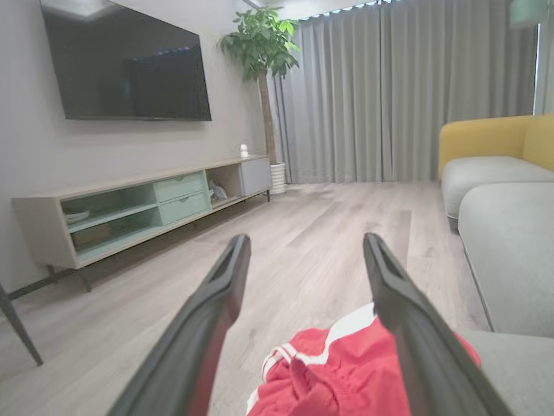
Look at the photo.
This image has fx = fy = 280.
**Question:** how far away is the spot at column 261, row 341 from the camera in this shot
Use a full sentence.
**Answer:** Measured from the camera, the spot at column 261, row 341 is 0.97 m away.

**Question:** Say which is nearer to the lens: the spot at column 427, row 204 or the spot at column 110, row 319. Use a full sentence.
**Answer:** In the depth comparison of the spot at column 427, row 204 and the spot at column 110, row 319, the closer one is the spot at column 110, row 319.

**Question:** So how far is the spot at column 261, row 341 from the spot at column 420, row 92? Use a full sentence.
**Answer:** Measured point to point, the spot at column 261, row 341 and the spot at column 420, row 92 are 3.39 m apart.

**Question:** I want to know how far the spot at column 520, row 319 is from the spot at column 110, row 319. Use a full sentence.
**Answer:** The distance of the spot at column 520, row 319 from the spot at column 110, row 319 is about 1.45 m.

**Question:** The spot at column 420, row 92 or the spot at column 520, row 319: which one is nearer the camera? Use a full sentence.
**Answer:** In this photo, of the spot at column 420, row 92 and the spot at column 520, row 319, the one closer to the camera is the spot at column 520, row 319.

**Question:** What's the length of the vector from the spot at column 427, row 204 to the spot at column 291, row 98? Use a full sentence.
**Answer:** The real-world distance between the spot at column 427, row 204 and the spot at column 291, row 98 is approximately 2.45 m.

